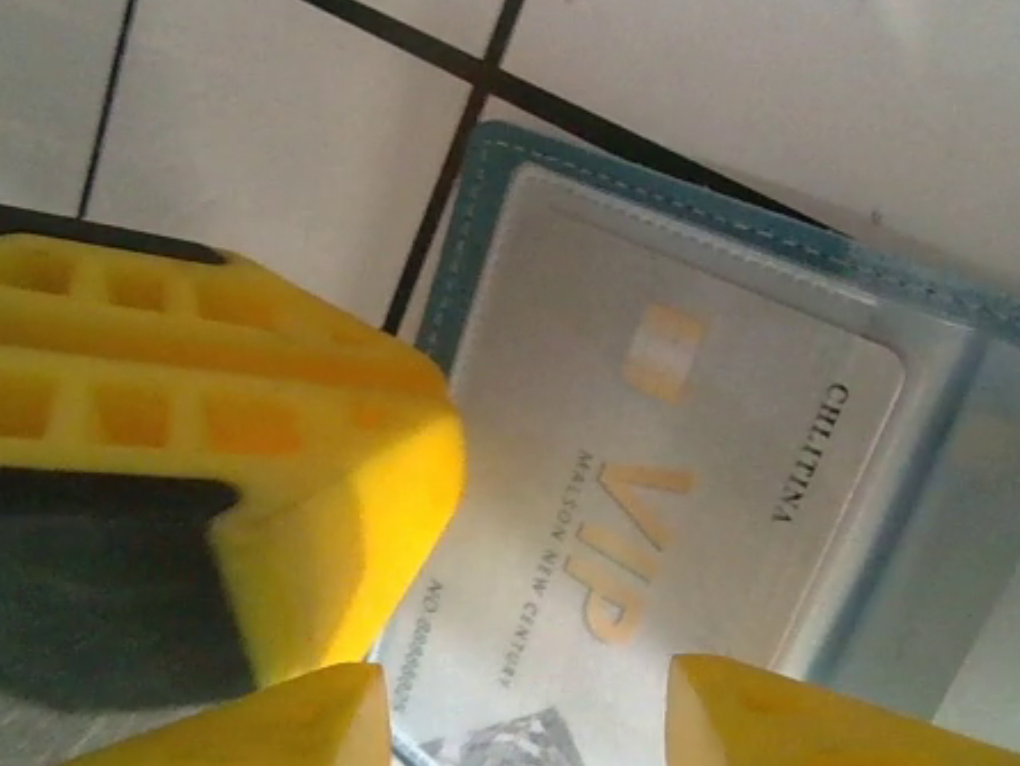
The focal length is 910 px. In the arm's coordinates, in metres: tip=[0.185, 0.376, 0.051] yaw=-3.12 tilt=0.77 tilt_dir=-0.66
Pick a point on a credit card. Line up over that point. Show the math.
Credit card: at (675, 430)
Where the gripper would land: (658, 635)
Offset right in the picture ≈ 0.004 m
Offset up in the picture ≈ 0.027 m
Picture right, in the arm's axes = (cos(yaw), sin(yaw)) = (cos(-3.12), sin(-3.12)) = (-1.000, -0.022)
Picture up, in the arm's axes = (-sin(yaw), cos(yaw)) = (0.022, -1.000)
Move = offset right × picture right + offset up × picture up = 0.004 × (-1.000, -0.022) + 0.027 × (0.022, -1.000) = (-0.003, -0.027) m
Goal = tip + move = (0.185, 0.376) + (-0.003, -0.027) = (0.182, 0.349) m
Length of the move = √((-0.003)² + (-0.027)²) = 0.027 m
Lined up before the move (within 0.02 m)? 0.027 ≥ 0.02, so no
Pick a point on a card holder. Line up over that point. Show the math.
Card holder: at (771, 443)
Where the gripper would land: (658, 635)
Offset right in the picture ≈ 0.016 m
Offset up in the picture ≈ 0.026 m
Picture right, in the arm's axes = (cos(yaw), sin(yaw)) = (cos(-3.12), sin(-3.12)) = (-1.000, -0.022)
Picture up, in the arm's axes = (-sin(yaw), cos(yaw)) = (0.022, -1.000)
Move = offset right × picture right + offset up × picture up = 0.016 × (-1.000, -0.022) + 0.026 × (0.022, -1.000) = (-0.015, -0.026) m
Goal = tip + move = (0.185, 0.376) + (-0.015, -0.026) = (0.170, 0.350) m
Length of the move = √((-0.015)² + (-0.026)²) = 0.030 m
Lined up before the move (within 0.02 m)? 0.030 ≥ 0.02, so no
